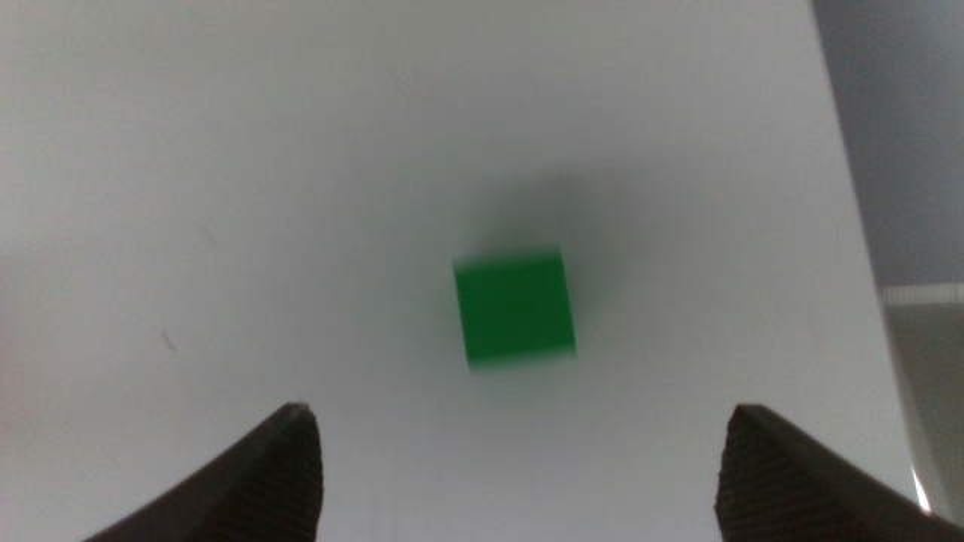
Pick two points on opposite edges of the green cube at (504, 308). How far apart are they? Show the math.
Actual size ≈ 4.8 cm
Edge pixels: (459, 316), (568, 299)
Size in the image = √((568 - 459)² + (316 - 299)²) = 110 px
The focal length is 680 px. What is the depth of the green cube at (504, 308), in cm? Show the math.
Depth = focal length · actual size / size in the image = 680 · 4.8 / 110 = 29.7 cm
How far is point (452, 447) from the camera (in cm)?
34.1
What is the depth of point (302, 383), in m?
0.345
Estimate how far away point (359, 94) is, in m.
0.358
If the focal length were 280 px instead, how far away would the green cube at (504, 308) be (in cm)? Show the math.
Depth = focal length · actual size / size in the image = 280 · 4.8 / 110 = 12.2 cm
